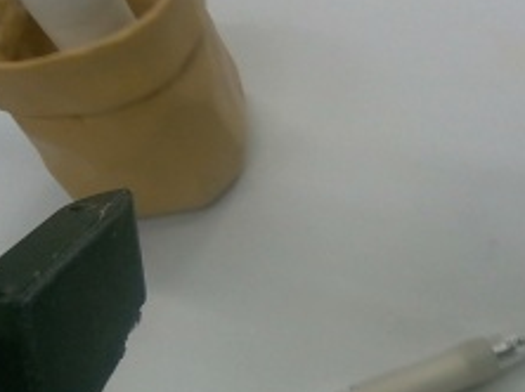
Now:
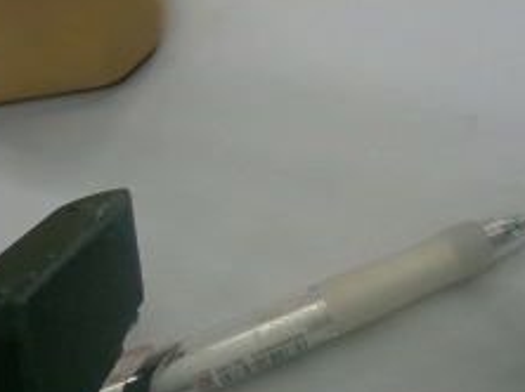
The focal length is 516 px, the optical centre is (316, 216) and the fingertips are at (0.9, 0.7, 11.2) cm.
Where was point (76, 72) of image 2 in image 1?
[179, 201]
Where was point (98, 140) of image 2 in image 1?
[192, 253]
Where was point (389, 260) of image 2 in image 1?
[413, 367]
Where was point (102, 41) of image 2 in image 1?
[199, 179]
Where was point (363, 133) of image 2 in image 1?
[400, 253]
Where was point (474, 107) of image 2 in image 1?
[495, 231]
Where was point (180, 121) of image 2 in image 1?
[256, 239]
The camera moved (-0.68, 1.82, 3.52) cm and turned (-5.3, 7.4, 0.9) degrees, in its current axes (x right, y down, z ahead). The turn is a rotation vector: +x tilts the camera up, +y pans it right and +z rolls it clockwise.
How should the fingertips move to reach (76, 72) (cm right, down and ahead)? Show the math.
Same point in image 1: (179, 201)
Lens distortion: small
Corrected for the turn = (179, 201) rotated by (5.3, -7.4, -0.9) degrees = (103, 154)
Disparity in y = 154 − 72 = 82 px
Pixels from centre = 154 − 216 = -62 px
Depth = (focal length × move down − pixels from centre × move ahead) / disparity = (516 × 1.82 − (-62) × 3.52) / 82 = (939.12 − (-218.24)) / 82 = 1157.36 / 82 = 14.1 cm
Right of the camera = (x − centre x) × depth / focal length = (76 − 316) × 14.1 / 516 = -6.6 cm
Down from the camera = (y − centre y) × depth / focal length = (72 − 216) × 14.1 / 516 = -3.9 cm
Offset = (right, down, depth) − fingertips = (-6.6, -3.9, 14.1) − (0.9, 0.7, 11.2) = (-7.5, -4.6, 2.9) cm
Is that point where the fingertips would close? no
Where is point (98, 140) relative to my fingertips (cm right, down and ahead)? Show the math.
Same point in image 1: (192, 253)
Lens distortion: small
Corrected for the turn = (192, 253) rotated by (5.3, -7.4, -0.9) degrees = (119, 208)
Disparity in y = 208 − 140 = 68 px
Pixels from centre = 208 − 216 = -8 px
Depth = (focal length × move down − pixels from centre × move ahead) / disparity = (516 × 1.82 − (-8) × 3.52) / 68 = (939.12 − (-28.16)) / 68 = 967.28 / 68 = 14.2 cm
Right of the camera = (x − centre x) × depth / focal length = (98 − 316) × 14.2 / 516 = -6.0 cm
Down from the camera = (y − centre y) × depth / focal length = (140 − 216) × 14.2 / 516 = -2.1 cm
Offset = (right, down, depth) − fingertips = (-6.0, -2.1, 14.2) − (0.9, 0.7, 11.2) = (-6.9, -2.8, 3.0) cm
Is that point where the fingertips would close? no
